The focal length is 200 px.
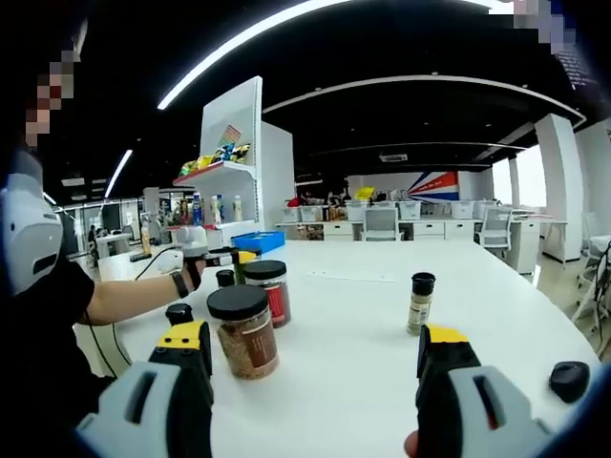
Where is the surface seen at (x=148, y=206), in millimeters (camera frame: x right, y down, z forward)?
(-5334, -740, 4783)

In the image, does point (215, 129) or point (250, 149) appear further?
point (215, 129)

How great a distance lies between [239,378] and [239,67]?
288.6 cm

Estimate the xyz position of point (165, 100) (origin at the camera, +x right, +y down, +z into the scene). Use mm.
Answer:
(-1936, -1672, 1649)

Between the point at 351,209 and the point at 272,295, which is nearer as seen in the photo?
the point at 272,295

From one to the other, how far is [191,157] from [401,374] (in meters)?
5.611

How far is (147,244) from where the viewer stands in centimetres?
115.9

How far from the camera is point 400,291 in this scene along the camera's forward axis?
47.8cm

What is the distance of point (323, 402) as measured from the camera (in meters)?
0.180

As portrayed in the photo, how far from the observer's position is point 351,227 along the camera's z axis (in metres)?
2.567

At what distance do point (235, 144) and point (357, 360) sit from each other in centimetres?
156.8

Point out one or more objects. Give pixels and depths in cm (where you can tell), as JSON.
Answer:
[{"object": "red-labelled jar", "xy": [278, 301], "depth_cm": 35.7}, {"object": "green jar", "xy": [240, 272]}, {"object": "slim spice bottle", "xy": [419, 302], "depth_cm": 28.5}, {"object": "brown-filled jar", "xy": [245, 330], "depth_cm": 21.3}]

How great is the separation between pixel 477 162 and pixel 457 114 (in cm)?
333.0

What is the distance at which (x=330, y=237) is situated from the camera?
267.6cm

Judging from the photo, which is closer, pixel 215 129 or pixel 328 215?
pixel 215 129

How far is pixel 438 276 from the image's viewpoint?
528 millimetres

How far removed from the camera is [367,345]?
0.947 feet

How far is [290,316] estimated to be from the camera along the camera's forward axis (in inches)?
15.41
